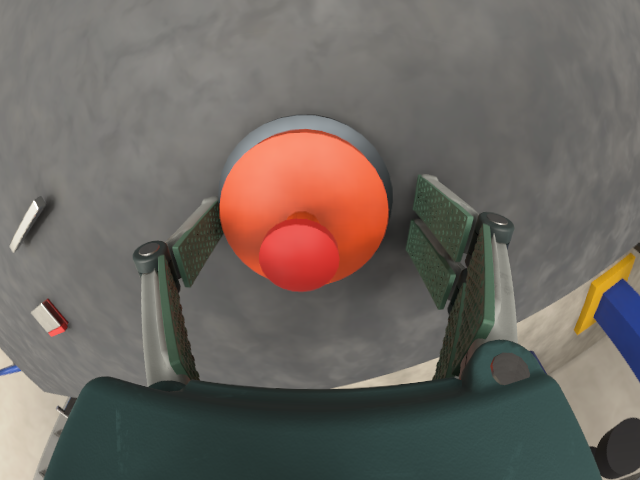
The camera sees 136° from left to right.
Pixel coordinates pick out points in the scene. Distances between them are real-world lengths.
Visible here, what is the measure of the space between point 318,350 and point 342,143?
0.689 ft

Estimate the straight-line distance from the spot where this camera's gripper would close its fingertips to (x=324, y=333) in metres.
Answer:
0.127

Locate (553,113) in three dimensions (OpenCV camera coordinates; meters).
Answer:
(0.187, -0.101, 0.140)

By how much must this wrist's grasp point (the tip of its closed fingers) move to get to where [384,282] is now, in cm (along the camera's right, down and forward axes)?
(5.5, 4.9, 4.2)

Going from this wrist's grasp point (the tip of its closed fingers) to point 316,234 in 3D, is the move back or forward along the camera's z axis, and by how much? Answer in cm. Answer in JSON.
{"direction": "back", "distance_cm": 6.5}

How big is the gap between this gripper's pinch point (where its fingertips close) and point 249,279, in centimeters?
8.3

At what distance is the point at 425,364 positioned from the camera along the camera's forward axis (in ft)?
5.678

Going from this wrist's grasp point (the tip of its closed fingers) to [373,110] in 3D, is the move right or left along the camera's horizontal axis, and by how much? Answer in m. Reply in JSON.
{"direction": "right", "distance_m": 0.034}

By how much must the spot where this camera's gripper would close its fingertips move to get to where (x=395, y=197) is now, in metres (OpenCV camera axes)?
(0.053, -0.016, 0.005)

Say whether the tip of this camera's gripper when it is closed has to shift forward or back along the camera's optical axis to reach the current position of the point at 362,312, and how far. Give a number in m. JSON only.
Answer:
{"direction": "forward", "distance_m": 0.060}

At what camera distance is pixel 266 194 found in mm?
139

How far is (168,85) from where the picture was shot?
0.448 feet

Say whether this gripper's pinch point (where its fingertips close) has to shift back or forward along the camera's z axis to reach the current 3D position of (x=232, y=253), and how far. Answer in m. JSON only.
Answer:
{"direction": "forward", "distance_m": 0.026}

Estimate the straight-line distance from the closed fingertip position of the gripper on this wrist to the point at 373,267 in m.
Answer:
0.066

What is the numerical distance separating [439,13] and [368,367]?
0.334m

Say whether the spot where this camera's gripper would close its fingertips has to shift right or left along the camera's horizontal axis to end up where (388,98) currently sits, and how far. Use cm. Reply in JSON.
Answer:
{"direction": "right", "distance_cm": 4.3}

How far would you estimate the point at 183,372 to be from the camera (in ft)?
0.221

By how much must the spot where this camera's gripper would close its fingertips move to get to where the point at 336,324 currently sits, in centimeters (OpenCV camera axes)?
(1.6, 9.2, 6.7)

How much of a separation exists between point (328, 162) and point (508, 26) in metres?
0.169

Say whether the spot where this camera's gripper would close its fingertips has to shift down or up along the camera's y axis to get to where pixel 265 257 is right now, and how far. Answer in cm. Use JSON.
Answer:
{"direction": "down", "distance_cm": 2.1}
